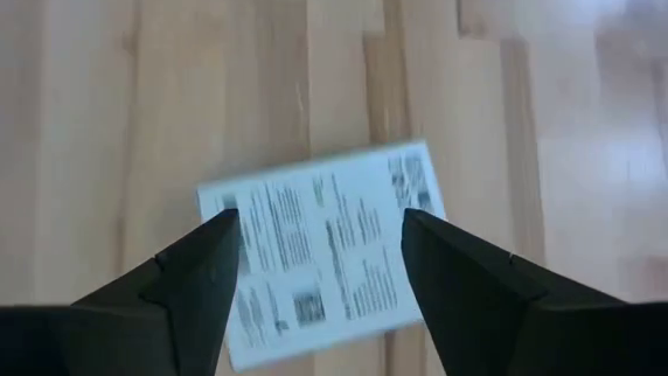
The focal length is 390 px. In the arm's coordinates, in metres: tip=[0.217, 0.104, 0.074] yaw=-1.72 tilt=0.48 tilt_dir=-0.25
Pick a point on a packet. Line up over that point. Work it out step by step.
Packet: at (324, 252)
Going straight down, the gripper lands at: (306, 220)
Error right in the image ≈ 0.009 m
Error up in the image ≈ -0.015 m
Image right, in the arm's axes = (cos(yaw), sin(yaw)) = (cos(-1.72), sin(-1.72)) = (-0.149, -0.989)
Image up, in the arm's axes = (-sin(yaw), cos(yaw)) = (0.989, -0.149)
Move = error right * image right + error up * image up = 0.009 * (-0.149, -0.989) + (-0.015) * (0.989, -0.149) = (-0.016, -0.007) m
Target = tip + move = (0.217, 0.104) + (-0.016, -0.007) = (0.201, 0.097) m
Distance to move = sqrt((-0.016)^2 + (-0.007)^2) = 0.017 m
Already lined up (within 0.02 m)? 0.017 < 0.02, so yes
